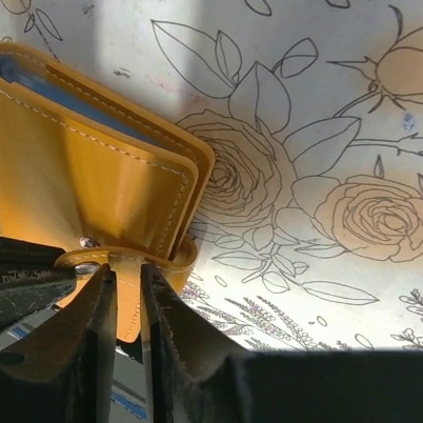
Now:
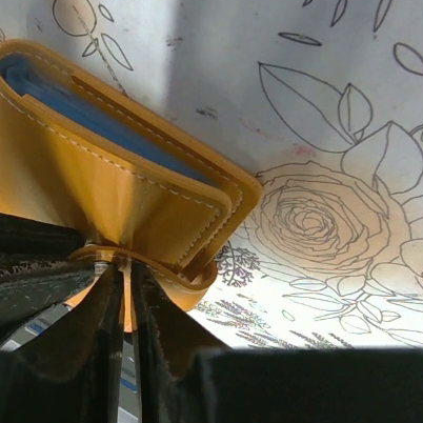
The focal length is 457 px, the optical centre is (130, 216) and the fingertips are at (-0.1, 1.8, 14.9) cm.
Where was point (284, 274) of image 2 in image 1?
[209, 233]
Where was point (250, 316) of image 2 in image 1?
[191, 286]
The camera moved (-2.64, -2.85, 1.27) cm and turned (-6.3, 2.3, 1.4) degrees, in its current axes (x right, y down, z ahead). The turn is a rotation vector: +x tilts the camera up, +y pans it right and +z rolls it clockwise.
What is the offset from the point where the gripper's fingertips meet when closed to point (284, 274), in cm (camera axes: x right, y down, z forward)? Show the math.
In image 1: (209, 233)
Lens distortion: small
Without the rotation = (209, 233) rotated by (6.3, -2.3, -1.4) degrees = (190, 181)
Disparity in x = 190 − 284 = -94 px
Pixels from centre = 190 − 130 = 60 px
Depth = (focal length × move right − pixels from centre × move ahead) ÷ disparity = (457 × (-2.64) − 60 × 1.27) ÷ (-94) = (-1206.48 − 76.2) ÷ (-94) = -1282.68 ÷ (-94) = 13.6 cm
Right of the camera = (x − centre x) × depth ÷ focal length = (284 − 130) × 13.6 ÷ 457 = 4.6 cm
Down from the camera = (y − centre y) × depth ÷ focal length = (274 − 216) × 13.6 ÷ 457 = 1.7 cm
Offset = (right, down, depth) − fingertips = (4.6, 1.7, 13.6) − (-0.1, 1.8, 14.9) = (4.7, -0.1, -1.3) cm
Between the fingers? maybe
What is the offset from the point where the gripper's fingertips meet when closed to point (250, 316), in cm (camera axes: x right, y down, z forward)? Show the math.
In image 1: (191, 286)
Lens distortion: small
Without the rotation = (191, 286) rotated by (6.3, -2.3, -1.4) degrees = (173, 234)
Disparity in y = 234 − 316 = -82 px
Pixels from centre = 234 − 216 = 18 px
Depth = (focal length × move down − pixels from centre × move ahead) ÷ disparity = (457 × (-2.85) − 18 × 1.27) ÷ (-82) = (-1302.45 − 22.86) ÷ (-82) = -1325.31 ÷ (-82) = 16.2 cm
Right of the camera = (x − centre x) × depth ÷ focal length = (250 − 130) × 16.2 ÷ 457 = 4.3 cm
Down from the camera = (y − centre y) × depth ÷ focal length = (316 − 216) × 16.2 ÷ 457 = 3.5 cm
Offset = (right, down, depth) − fingertips = (4.3, 3.5, 16.2) − (-0.1, 1.8, 14.9) = (4.4, 1.7, 1.3) cm
Between the fingers? no
